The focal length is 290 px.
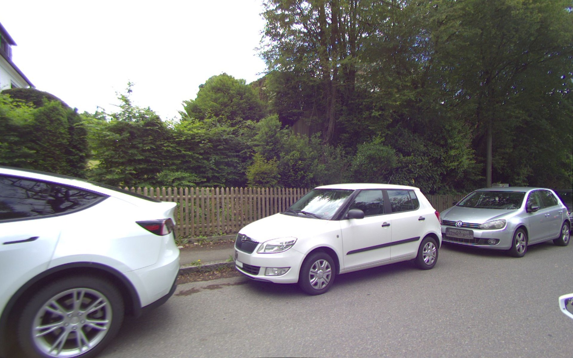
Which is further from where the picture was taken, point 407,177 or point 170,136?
point 407,177

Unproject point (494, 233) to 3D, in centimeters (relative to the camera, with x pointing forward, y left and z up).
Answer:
(612, -429, -104)

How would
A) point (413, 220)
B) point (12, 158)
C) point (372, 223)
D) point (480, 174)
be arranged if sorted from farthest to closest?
1. point (480, 174)
2. point (12, 158)
3. point (413, 220)
4. point (372, 223)

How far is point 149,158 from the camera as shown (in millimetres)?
7239

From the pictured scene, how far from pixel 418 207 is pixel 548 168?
16.8 m

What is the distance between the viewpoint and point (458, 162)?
10.5 meters

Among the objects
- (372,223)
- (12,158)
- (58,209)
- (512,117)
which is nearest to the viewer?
(58,209)

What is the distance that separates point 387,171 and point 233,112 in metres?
5.48

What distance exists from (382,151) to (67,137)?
805 cm

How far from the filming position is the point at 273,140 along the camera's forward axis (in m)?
7.85

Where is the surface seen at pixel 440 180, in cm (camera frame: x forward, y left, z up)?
(1126, -583, 2)

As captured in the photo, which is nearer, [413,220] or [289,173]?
[413,220]

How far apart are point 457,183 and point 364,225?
1094cm

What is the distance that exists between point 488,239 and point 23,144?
32.6 feet

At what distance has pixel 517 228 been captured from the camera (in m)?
6.34

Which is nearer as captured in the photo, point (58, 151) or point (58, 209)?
point (58, 209)

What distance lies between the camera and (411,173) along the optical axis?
997 cm

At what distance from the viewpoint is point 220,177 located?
8191 mm

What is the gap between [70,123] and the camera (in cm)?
663

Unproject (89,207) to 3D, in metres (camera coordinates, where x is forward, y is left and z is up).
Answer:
(2.68, 1.82, -0.23)

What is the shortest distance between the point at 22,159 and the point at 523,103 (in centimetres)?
1560

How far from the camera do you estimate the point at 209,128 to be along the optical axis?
25.5 ft

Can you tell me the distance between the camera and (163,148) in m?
7.49
